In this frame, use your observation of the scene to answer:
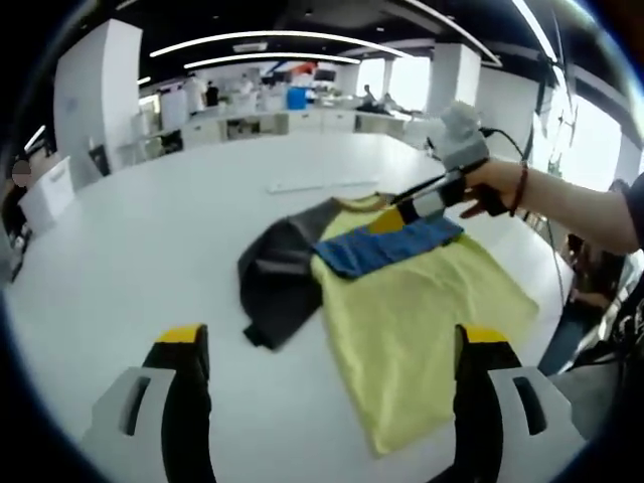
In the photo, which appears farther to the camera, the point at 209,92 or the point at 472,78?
the point at 209,92

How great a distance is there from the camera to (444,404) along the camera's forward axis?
0.152 meters

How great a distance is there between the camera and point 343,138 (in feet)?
3.089

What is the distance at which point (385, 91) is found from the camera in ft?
15.939

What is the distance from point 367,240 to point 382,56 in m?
6.774

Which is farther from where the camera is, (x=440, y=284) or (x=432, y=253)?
(x=432, y=253)

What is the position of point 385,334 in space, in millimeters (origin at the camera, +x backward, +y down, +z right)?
(-227, 115, 66)

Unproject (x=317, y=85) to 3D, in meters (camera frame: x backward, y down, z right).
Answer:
(-4.424, -3.841, -0.322)

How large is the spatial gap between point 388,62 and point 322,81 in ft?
7.064

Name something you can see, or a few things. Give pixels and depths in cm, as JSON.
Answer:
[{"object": "dark grey template", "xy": [277, 282], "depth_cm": 26.1}, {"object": "blue sleeve", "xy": [387, 247], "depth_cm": 34.5}, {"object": "power strip", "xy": [322, 185], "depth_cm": 51.4}, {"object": "yellow T-shirt", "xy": [418, 322], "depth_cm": 23.9}, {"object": "white table", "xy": [151, 242], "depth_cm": 30.9}]

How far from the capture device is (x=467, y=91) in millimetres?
2889

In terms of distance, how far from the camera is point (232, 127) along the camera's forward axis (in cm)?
362.6

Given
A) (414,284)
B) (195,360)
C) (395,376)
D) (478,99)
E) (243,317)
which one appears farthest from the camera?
(478,99)

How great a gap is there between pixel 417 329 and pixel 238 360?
211 mm

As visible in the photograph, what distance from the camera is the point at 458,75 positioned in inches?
104.76

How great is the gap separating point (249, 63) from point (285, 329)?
7.221 m

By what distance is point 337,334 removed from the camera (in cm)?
22.3

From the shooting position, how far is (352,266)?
1.010 feet
